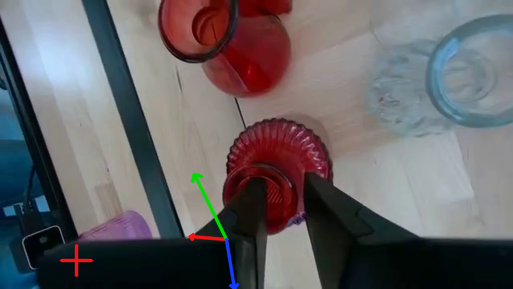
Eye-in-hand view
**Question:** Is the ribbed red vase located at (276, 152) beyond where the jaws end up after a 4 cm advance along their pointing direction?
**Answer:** no

